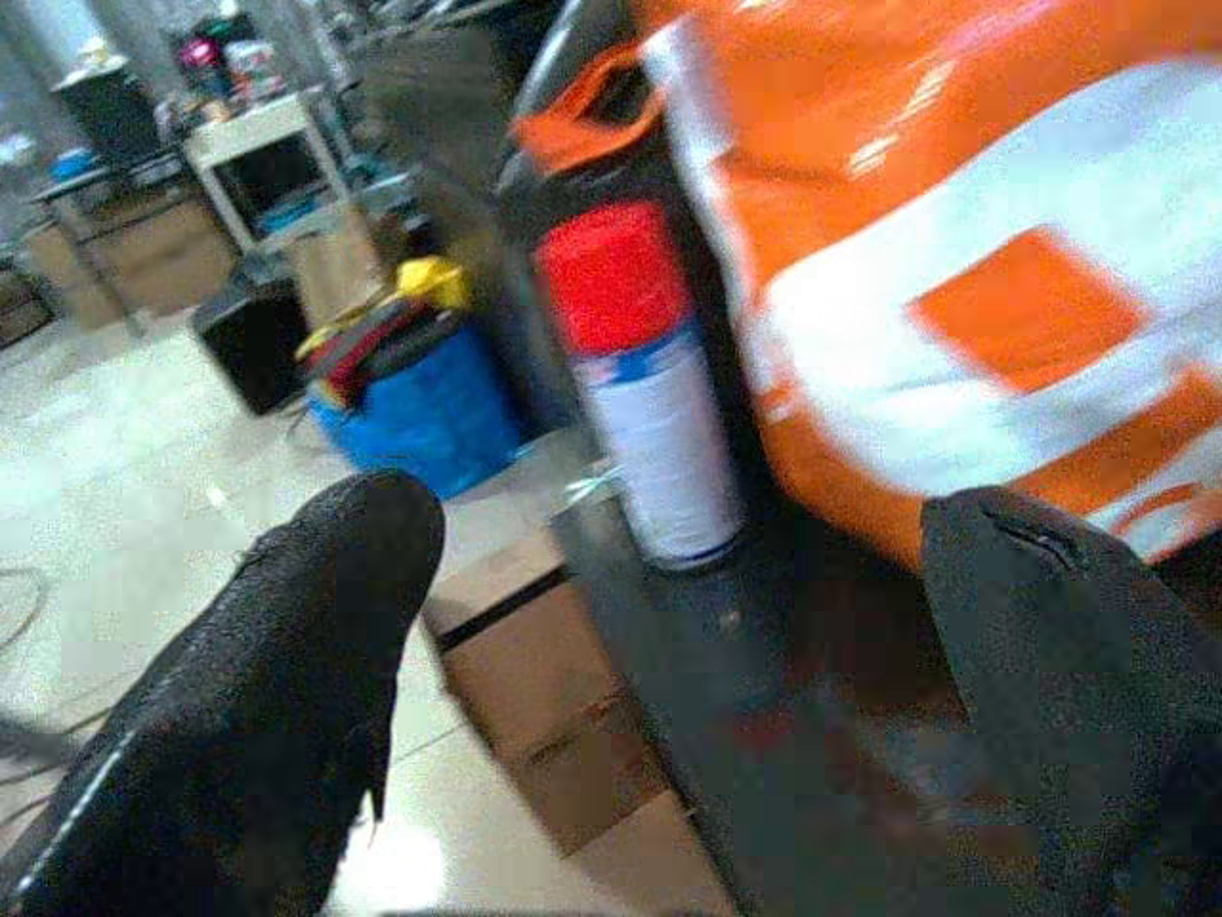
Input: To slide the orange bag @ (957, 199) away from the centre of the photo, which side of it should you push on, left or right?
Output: left
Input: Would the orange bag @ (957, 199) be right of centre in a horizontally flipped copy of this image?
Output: no
